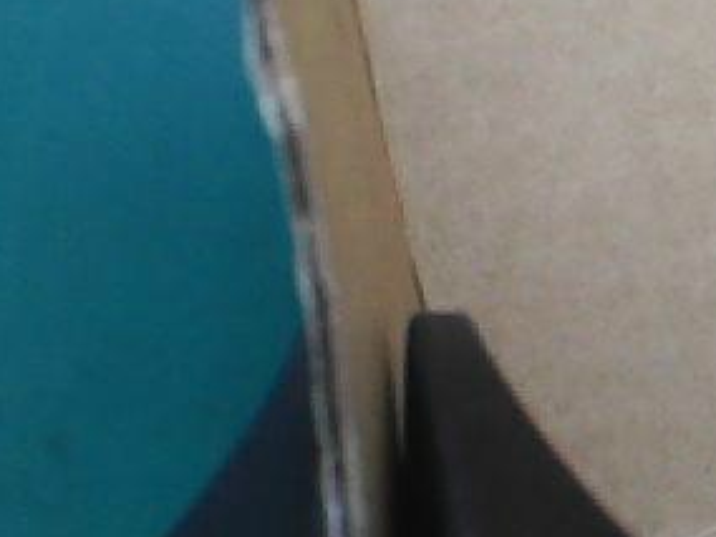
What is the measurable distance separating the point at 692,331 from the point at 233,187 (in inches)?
3.65

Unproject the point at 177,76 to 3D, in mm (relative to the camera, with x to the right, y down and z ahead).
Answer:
(-36, -38, 243)

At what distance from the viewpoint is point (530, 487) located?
8.8 centimetres

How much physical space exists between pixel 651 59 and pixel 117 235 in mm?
112

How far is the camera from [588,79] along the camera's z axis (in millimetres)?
227

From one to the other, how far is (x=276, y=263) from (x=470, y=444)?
162 millimetres

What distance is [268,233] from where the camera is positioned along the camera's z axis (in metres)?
0.25

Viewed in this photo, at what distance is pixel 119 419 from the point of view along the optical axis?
0.27 metres

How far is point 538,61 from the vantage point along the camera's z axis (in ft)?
0.75

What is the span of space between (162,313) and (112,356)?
0.01m

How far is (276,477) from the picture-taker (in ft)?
0.29

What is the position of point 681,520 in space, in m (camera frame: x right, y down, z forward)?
(0.063, 0.048, 0.252)

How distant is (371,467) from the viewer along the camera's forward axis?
10.0 cm

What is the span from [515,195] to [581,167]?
1.4cm

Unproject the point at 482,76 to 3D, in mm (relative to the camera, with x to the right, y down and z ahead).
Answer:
(23, -36, 231)

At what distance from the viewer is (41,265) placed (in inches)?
10.31

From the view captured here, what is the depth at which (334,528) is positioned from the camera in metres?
0.08

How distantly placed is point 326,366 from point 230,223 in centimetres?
14.9
